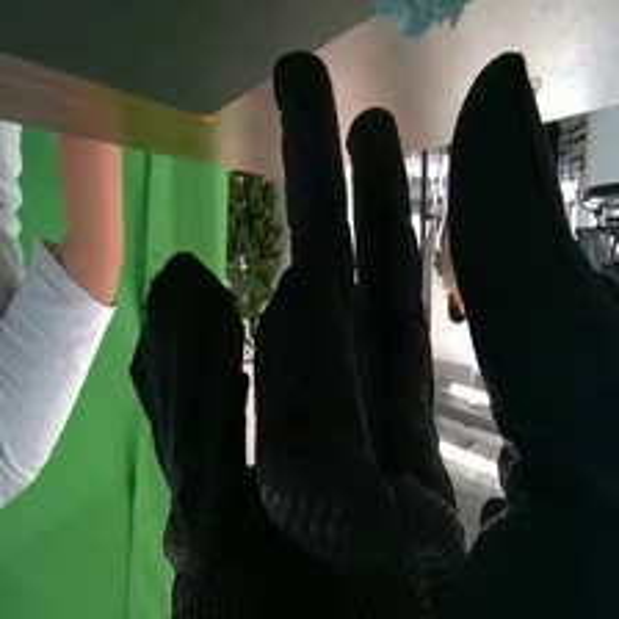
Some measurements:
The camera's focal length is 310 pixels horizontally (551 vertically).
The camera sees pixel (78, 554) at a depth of 89.1cm.
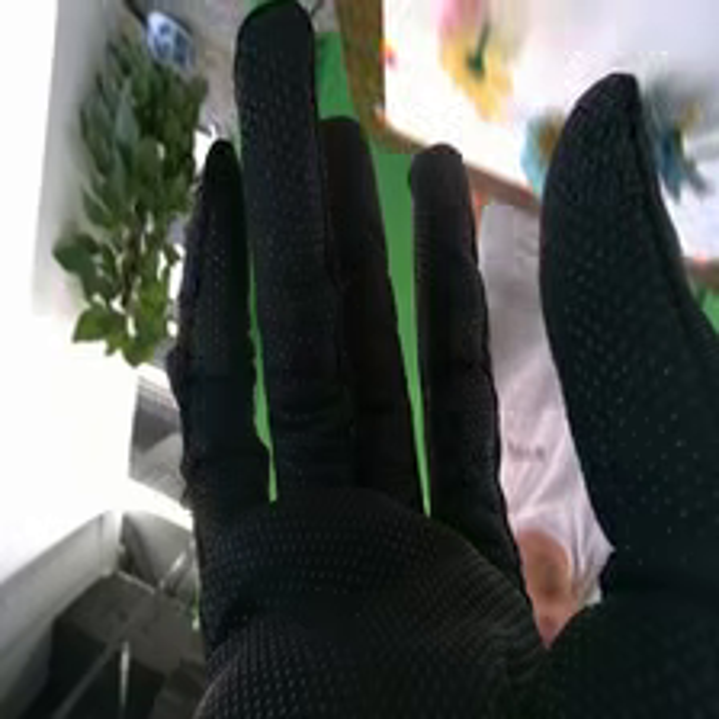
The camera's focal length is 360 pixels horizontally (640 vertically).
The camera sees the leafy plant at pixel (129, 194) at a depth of 249.4cm.
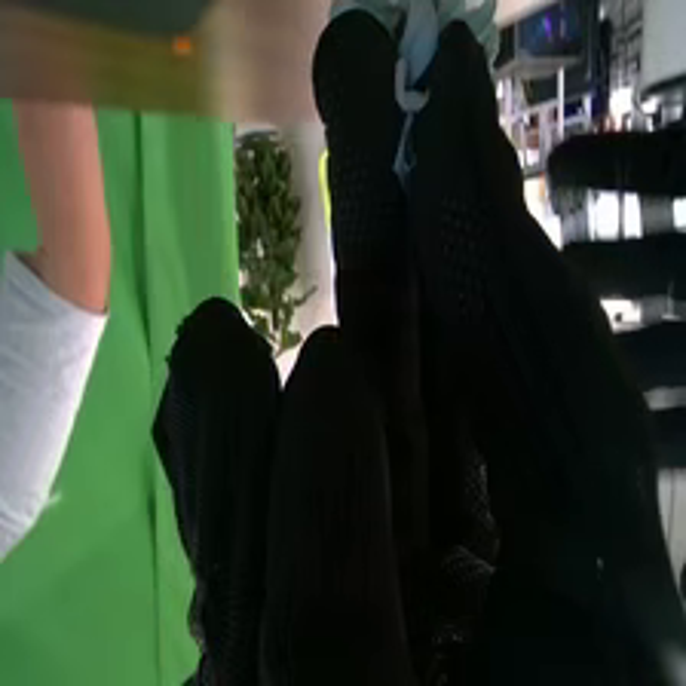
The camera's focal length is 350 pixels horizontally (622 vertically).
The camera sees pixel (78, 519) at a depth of 89.0cm.
